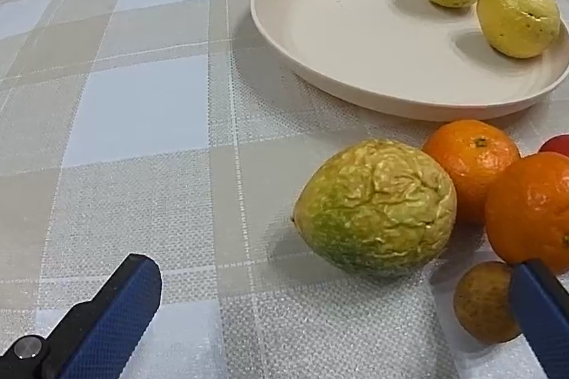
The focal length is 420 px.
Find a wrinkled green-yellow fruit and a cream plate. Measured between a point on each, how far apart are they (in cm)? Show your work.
Wrinkled green-yellow fruit: pixel (376, 209), depth ≈ 11.7 cm
Cream plate: pixel (346, 16), depth ≈ 26.2 cm
Gap in the image plane ≈ 9.8 cm
Depth gap = 26.2 - 11.7 = 14.5 cm
Straight-line distance = √(gap in the image plane² + depth gap²) = √(9.8² + 14.5²) = 17.5 cm
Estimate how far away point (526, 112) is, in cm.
21.1
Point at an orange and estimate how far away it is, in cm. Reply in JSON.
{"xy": [546, 206], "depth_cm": 11.0}
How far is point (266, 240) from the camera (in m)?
0.154
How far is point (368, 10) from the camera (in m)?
0.270
